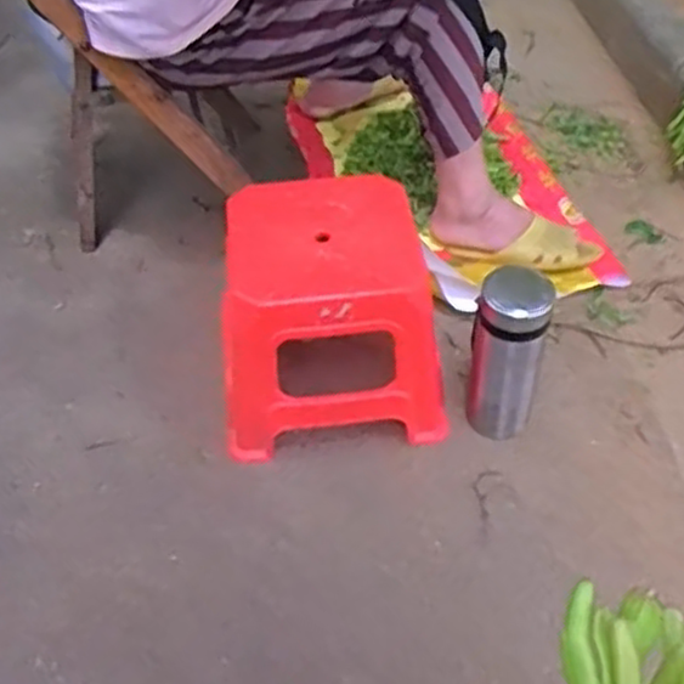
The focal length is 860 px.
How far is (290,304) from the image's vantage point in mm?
946

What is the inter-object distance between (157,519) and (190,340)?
0.288m

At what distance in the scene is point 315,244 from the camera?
1.009 metres

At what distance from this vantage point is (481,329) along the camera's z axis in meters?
1.017

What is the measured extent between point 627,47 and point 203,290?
3.008 feet

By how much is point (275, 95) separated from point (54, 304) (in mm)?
620

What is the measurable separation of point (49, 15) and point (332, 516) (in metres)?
0.719

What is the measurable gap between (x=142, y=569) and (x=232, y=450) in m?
0.181

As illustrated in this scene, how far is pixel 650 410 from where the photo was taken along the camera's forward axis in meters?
1.143

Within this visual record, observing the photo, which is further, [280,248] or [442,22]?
[442,22]

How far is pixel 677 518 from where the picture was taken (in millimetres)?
1023

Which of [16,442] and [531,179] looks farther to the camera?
[531,179]

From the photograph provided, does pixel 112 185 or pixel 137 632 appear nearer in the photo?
pixel 137 632

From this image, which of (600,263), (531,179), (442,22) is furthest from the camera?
(531,179)

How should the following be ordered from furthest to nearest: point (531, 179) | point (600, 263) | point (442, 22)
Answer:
1. point (531, 179)
2. point (600, 263)
3. point (442, 22)

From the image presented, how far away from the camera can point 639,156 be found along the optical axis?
149.9 centimetres

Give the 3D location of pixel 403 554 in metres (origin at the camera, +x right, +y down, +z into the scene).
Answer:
(0.071, 0.245, 0.994)

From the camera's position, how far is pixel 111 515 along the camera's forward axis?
1.035 metres

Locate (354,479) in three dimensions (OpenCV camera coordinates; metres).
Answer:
(0.015, 0.171, 1.072)

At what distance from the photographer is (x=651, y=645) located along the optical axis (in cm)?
29.2

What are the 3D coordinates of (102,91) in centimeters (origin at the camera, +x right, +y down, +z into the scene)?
(-32.9, -34.4, 117.0)

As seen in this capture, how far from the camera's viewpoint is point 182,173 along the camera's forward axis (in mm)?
1449

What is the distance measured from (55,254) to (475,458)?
29.88 inches
